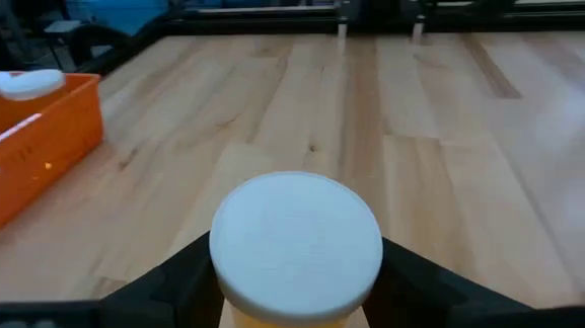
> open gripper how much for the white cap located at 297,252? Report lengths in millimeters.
around 41 millimeters
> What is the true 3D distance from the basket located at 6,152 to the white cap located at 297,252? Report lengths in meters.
around 0.232 meters
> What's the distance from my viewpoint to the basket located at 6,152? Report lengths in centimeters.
around 21.8 centimeters
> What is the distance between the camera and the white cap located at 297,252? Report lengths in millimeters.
around 76 millimeters
